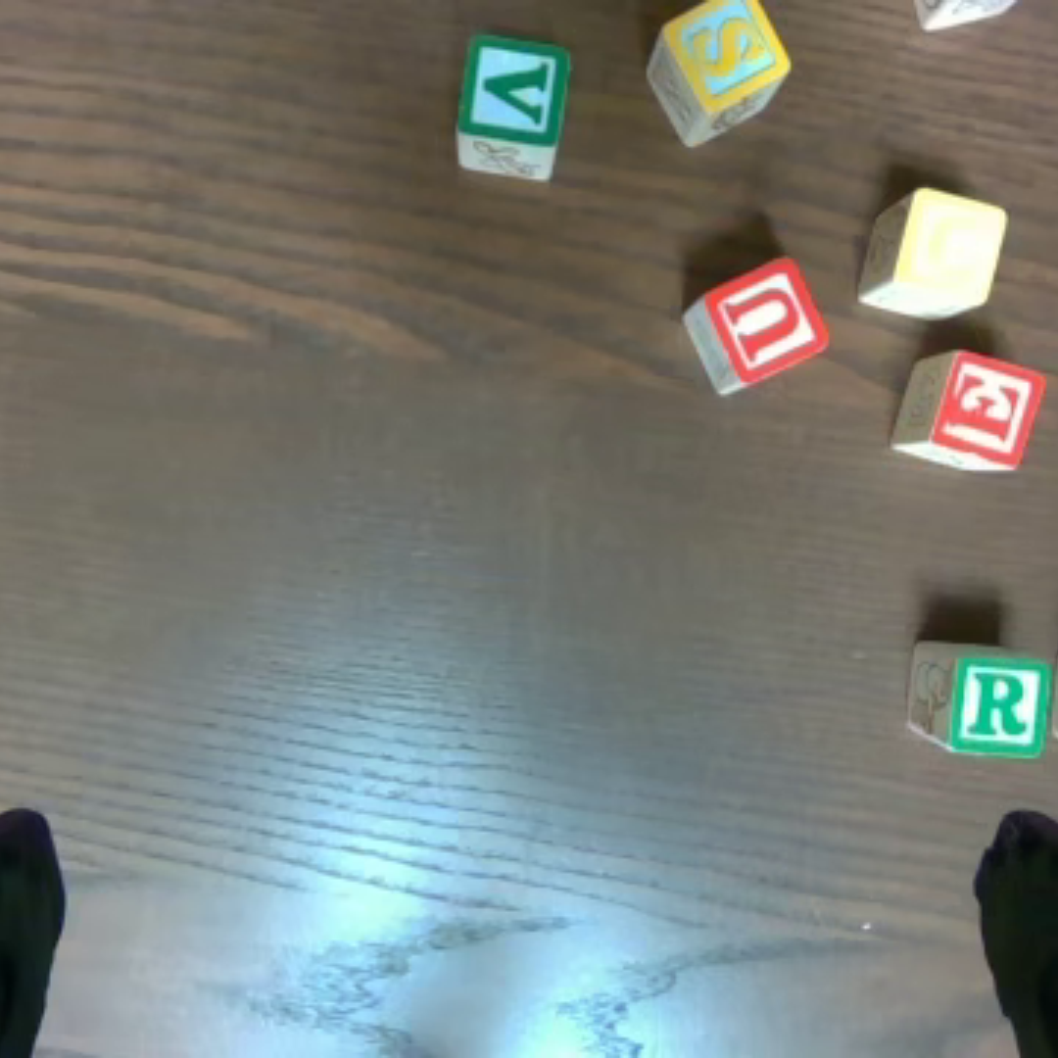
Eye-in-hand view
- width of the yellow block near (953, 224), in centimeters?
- roughly 2.8 cm
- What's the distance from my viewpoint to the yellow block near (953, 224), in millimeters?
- roughly 284 mm
